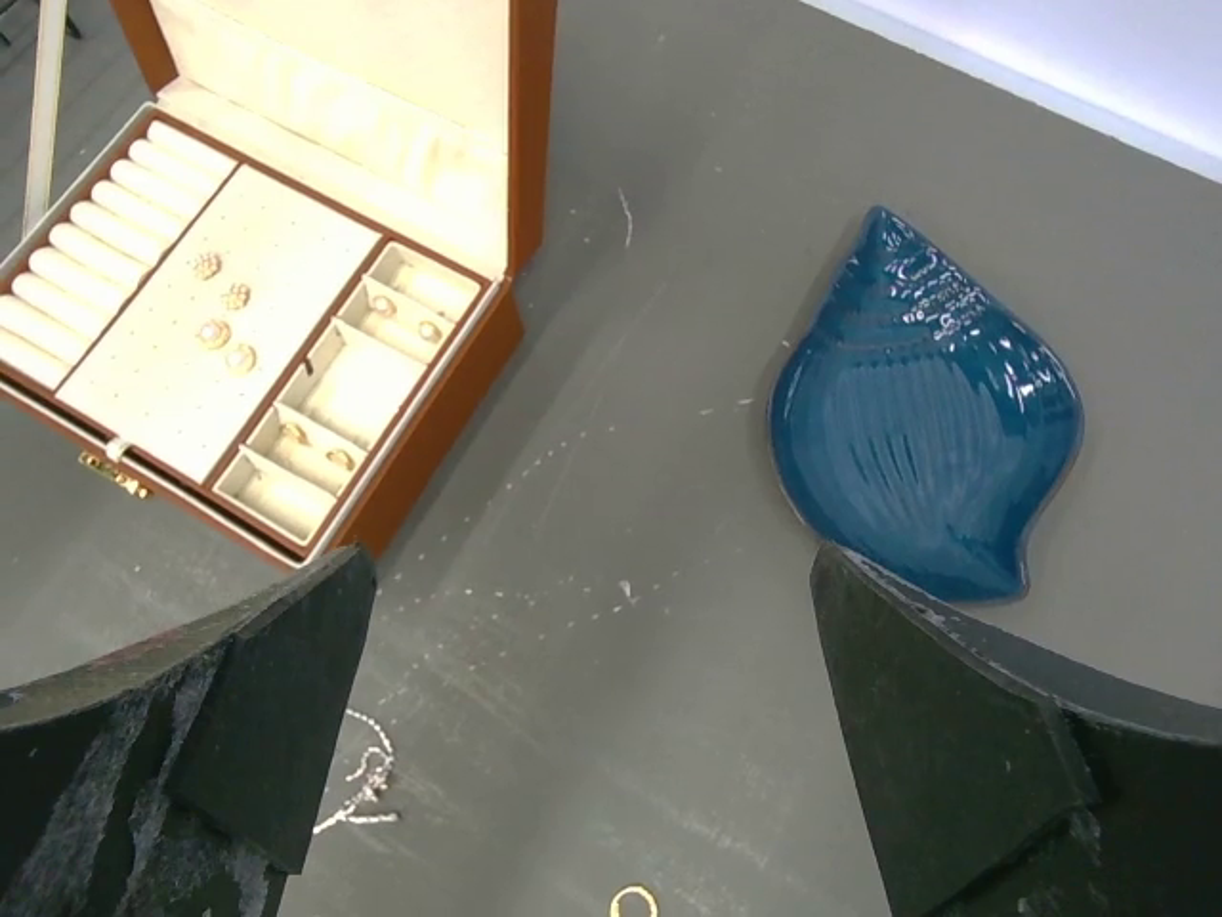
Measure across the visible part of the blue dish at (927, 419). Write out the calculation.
Actual span ≈ 14.3 cm
Opposite edges: (801, 344), (1055, 484)
Span in pixels = √((1055 − 801)² + (484 − 344)²) = 290 px
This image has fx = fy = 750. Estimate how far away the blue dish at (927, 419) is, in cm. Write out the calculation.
Distance from the camera = focal length × actual span ÷ span in pixels = 750 × 14.3 ÷ 290 = 37.0 cm
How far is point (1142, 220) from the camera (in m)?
0.443
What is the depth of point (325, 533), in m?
0.331
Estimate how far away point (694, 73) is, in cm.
47.4
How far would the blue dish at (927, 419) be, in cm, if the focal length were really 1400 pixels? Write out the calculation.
Distance from the camera = focal length × actual span ÷ span in pixels = 1400 × 14.3 ÷ 290 = 69.0 cm
